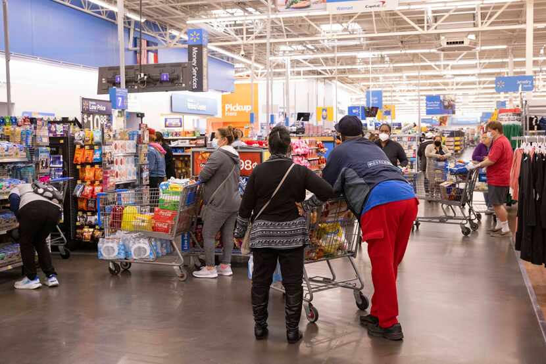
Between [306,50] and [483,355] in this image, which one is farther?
[306,50]

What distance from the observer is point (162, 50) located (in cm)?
2316

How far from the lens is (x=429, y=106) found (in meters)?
30.8

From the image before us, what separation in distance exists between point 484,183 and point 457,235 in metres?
6.56

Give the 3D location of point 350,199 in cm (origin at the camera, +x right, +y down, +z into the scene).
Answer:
(58, 13, 444)

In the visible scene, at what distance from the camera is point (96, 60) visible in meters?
19.5

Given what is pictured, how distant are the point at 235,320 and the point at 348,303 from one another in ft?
3.71

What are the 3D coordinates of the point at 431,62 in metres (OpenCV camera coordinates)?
(8.30, -6.28, 31.00)

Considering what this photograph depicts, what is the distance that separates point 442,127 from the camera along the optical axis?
29609mm

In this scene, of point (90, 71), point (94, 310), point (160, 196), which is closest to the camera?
point (94, 310)

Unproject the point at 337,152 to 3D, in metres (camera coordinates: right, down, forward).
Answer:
(0.49, -0.23, 4.52)

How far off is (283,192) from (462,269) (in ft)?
11.1

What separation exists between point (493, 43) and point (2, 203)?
25.9m

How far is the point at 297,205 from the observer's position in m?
4.39

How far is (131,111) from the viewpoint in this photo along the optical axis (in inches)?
830

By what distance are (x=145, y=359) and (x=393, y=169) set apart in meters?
2.24

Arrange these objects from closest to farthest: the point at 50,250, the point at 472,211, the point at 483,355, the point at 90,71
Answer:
the point at 483,355, the point at 50,250, the point at 472,211, the point at 90,71

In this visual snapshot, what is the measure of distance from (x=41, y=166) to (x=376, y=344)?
15.4 ft

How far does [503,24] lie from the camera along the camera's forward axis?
2369cm

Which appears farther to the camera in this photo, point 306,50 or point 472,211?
point 306,50

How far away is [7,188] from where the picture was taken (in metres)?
6.22

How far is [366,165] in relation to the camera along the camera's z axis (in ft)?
14.4

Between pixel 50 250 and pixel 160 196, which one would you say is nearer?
pixel 160 196
